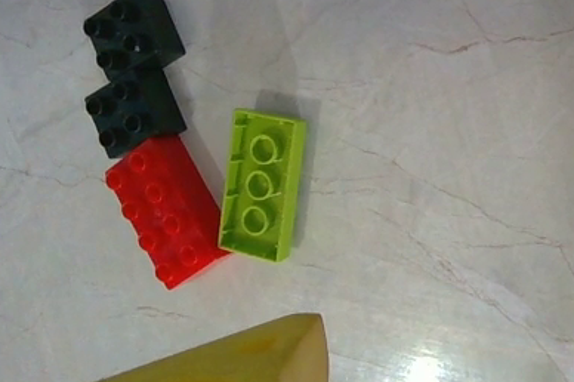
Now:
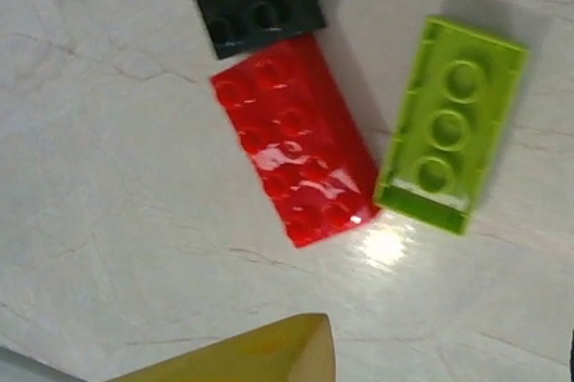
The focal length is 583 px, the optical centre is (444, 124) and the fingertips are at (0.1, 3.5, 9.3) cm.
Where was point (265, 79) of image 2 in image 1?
[135, 165]
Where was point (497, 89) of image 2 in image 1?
[286, 151]
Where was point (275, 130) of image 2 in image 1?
[145, 201]
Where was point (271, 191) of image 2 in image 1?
[146, 247]
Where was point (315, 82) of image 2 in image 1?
[172, 165]
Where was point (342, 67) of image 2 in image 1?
[199, 156]
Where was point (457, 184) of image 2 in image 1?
[270, 223]
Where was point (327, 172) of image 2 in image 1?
[181, 227]
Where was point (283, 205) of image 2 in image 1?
[155, 257]
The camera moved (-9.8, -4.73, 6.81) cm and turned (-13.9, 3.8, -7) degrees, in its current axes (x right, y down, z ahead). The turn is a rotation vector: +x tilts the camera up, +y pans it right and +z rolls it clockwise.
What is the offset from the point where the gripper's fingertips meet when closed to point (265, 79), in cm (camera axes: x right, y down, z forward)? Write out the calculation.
Match in image 1: (135, 165)
Lens distortion: small
With the camera's turn undone = (135, 165) rotated by (13.9, -3.8, 7) degrees = (82, -22)
Shift in x = 82 − 265 = -183 px
Pixels from centre = 82 − 444 = -362 px
Depth = (focal length × move right − pixels from centre × move ahead) ÷ shift = (583 × (-9.8) − (-362) × 6.81) ÷ (-183) = (-5713.4 − (-2465.22)) ÷ (-183) = -3248.18 ÷ (-183) = 17.7 cm
Right of the camera = (x − centre x) × depth ÷ focal length = (265 − 444) × 17.7 ÷ 583 = -5.4 cm
Down from the camera = (y − centre y) × depth ÷ focal length = (79 − 124) × 17.7 ÷ 583 = -1.4 cm
From the fingertips = (right, down, depth) − fingertips = (-5.4, -1.4, 17.7) − (0.1, 3.5, 9.3) = (-5.5, -4.9, 8.4) cm
Would the fingertips close on that exact spot? no
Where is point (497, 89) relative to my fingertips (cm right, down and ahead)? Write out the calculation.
Match in image 1: (286, 151)
Lens distortion: small
With the camera's turn undone = (286, 151) rotated by (13.9, -3.8, 7) degrees = (246, -16)
Shift in x = 246 − 497 = -251 px
Pixels from centre = 246 − 444 = -198 px
Depth = (focal length × move right − pixels from centre × move ahead) ÷ shift = (583 × (-9.8) − (-198) × 6.81) ÷ (-251) = (-5713.4 − (-1348.38)) ÷ (-251) = -4365.02 ÷ (-251) = 17.4 cm
Right of the camera = (x − centre x) × depth ÷ focal length = (497 − 444) × 17.4 ÷ 583 = 1.6 cm
Down from the camera = (y − centre y) × depth ÷ focal length = (89 − 124) × 17.4 ÷ 583 = -1.0 cm
From the fingertips = (right, down, depth) − fingertips = (1.6, -1.0, 17.4) − (0.1, 3.5, 9.3) = (1.5, -4.5, 8.1) cm
Would the fingertips close on that exact spot? no
